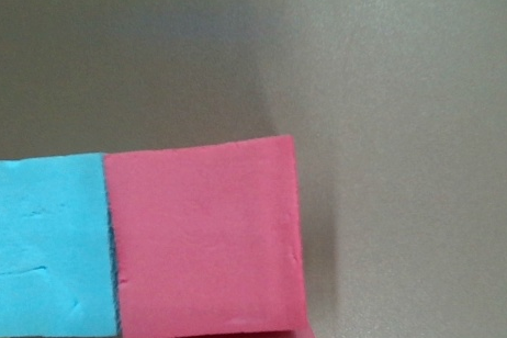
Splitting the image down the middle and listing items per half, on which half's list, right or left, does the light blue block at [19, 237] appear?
left
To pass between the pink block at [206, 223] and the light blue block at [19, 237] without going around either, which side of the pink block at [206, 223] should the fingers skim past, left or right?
left
